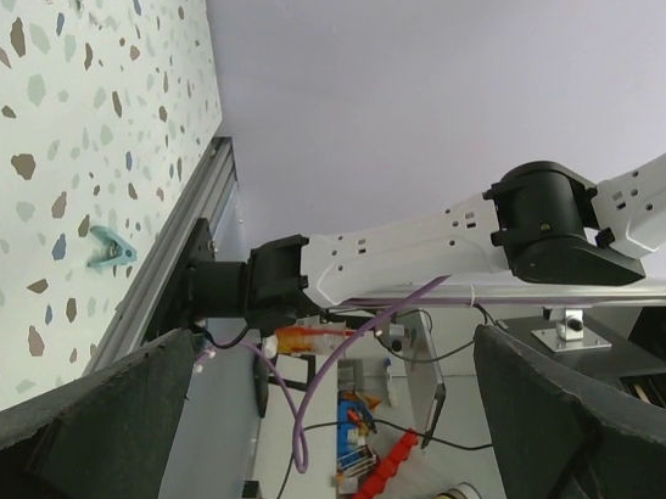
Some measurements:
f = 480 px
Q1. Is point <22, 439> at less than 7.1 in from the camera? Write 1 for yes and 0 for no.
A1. 1

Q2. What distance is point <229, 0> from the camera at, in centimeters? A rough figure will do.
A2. 63 cm

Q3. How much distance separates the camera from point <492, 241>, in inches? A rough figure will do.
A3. 15 in

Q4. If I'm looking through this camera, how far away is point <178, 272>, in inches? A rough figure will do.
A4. 20 in

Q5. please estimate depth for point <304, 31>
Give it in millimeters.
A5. 652 mm

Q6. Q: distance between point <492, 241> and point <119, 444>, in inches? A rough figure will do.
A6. 14 in

